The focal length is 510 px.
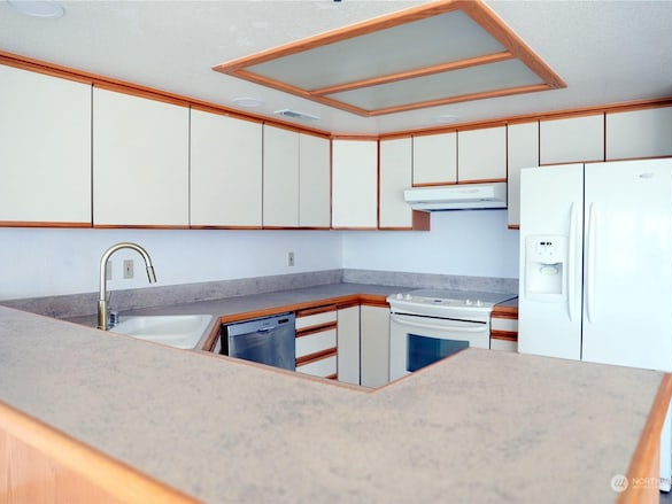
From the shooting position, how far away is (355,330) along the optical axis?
12.4 ft

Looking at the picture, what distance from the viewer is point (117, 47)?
208 cm

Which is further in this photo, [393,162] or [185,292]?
[393,162]

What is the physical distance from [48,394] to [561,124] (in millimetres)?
3233

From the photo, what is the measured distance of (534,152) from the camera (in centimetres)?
332

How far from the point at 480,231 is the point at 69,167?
282 centimetres

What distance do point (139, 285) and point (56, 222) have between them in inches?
28.7

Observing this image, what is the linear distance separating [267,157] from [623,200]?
214cm

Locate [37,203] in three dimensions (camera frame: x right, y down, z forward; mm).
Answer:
(-1333, -215, 2243)

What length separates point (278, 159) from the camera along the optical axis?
139 inches

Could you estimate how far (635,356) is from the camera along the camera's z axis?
104 inches

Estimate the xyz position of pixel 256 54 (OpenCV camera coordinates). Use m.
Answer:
(-0.34, -0.85, 2.17)

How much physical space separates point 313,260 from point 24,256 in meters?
2.24

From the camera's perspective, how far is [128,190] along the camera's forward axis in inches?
102

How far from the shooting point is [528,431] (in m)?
0.68

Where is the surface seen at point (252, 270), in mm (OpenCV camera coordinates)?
(-614, 134, 3700)

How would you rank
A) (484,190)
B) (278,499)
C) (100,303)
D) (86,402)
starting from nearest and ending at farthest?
(278,499) → (86,402) → (100,303) → (484,190)

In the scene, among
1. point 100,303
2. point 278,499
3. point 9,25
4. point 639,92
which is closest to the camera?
point 278,499

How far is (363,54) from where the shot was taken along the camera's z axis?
215 cm

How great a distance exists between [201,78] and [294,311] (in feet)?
4.90

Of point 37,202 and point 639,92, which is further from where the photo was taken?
point 639,92

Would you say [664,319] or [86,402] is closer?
[86,402]

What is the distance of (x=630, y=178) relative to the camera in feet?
8.64
